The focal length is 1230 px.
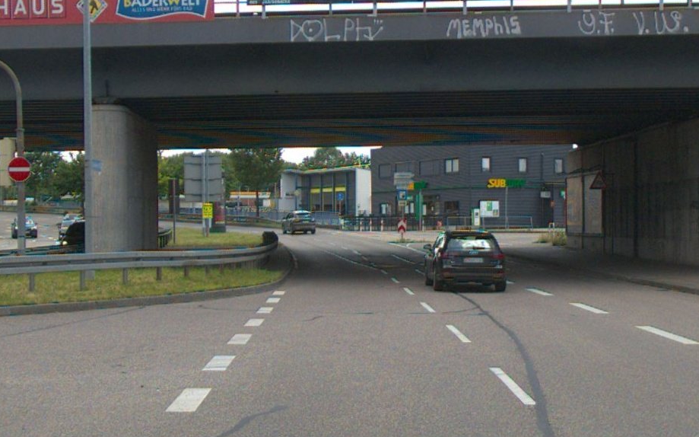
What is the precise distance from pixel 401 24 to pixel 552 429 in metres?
25.8

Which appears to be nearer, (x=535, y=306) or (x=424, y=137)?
(x=535, y=306)

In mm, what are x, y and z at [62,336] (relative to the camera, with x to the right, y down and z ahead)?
(-4140, 1619, 17820)

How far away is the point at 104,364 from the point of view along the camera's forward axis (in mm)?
14176

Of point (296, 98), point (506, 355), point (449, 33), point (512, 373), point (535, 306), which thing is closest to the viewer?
point (512, 373)

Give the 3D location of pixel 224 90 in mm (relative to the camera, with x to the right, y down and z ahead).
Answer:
(-3761, -3658, 37166)

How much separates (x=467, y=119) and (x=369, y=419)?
1424 inches

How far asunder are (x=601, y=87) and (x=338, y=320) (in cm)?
1746

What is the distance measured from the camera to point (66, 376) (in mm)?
12950

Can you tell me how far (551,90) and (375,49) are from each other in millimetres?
5348

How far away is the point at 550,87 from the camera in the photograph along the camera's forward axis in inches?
1422

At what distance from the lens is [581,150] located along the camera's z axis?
59.1 m

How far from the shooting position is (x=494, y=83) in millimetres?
36307

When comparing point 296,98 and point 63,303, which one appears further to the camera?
point 296,98

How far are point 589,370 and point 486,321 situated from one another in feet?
23.8

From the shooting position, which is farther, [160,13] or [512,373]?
[160,13]

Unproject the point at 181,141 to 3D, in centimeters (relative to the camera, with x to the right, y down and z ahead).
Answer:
(-754, -330, 5524)

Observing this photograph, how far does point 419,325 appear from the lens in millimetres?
19874

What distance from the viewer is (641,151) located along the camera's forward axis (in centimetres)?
4776

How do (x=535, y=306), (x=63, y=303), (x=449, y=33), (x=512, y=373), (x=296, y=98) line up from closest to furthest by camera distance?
(x=512, y=373), (x=63, y=303), (x=535, y=306), (x=449, y=33), (x=296, y=98)

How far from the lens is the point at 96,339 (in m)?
17.1

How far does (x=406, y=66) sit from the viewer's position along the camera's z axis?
36.6m

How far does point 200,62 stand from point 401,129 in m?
14.4
